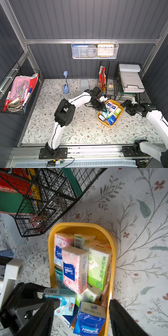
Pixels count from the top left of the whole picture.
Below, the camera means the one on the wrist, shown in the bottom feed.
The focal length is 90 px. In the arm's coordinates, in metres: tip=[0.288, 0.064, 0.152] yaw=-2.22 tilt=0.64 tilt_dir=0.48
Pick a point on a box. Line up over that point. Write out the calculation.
Box: at (113, 255)
Spot straight below the gripper: (119, 262)
Error right in the image ~ 0.006 m (measured in the arm's xy plane; from this camera angle, the point appears left of the landing spot)
Error up in the image ~ 0.031 m
Image right, in the arm's axes = (cos(yaw), sin(yaw)) = (cos(-2.22), sin(-2.22)) = (-0.605, -0.797)
Image up, in the arm's axes = (-sin(yaw), cos(yaw)) = (0.797, -0.605)
Move = error right * image right + error up * image up = 0.006 * (-0.605, -0.797) + 0.031 * (0.797, -0.605) = (0.021, -0.024) m
Target = tip + move = (0.288, 0.064) + (0.021, -0.024) = (0.309, 0.040) m
Length of the move = sqrt(0.021**2 + (-0.024)**2) = 0.032 m
Already lined up (within 0.02 m)? 0.032 >= 0.02, so no
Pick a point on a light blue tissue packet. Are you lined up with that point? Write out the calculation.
Light blue tissue packet: at (64, 299)
Spot straight below the gripper: (119, 262)
Error right in the image ~ -0.089 m
Error up in the image ~ -0.071 m
Image right, in the arm's axes = (cos(yaw), sin(yaw)) = (cos(-2.22), sin(-2.22)) = (-0.605, -0.797)
Image up, in the arm's axes = (-sin(yaw), cos(yaw)) = (0.797, -0.605)
Move = error right * image right + error up * image up = -0.089 * (-0.605, -0.797) + (-0.071) * (0.797, -0.605) = (-0.003, 0.114) m
Target = tip + move = (0.288, 0.064) + (-0.003, 0.114) = (0.285, 0.178) m
Length of the move = sqrt((-0.003)**2 + 0.114**2) = 0.114 m
Lined up (within 0.02 m)? 0.114 >= 0.02, so no
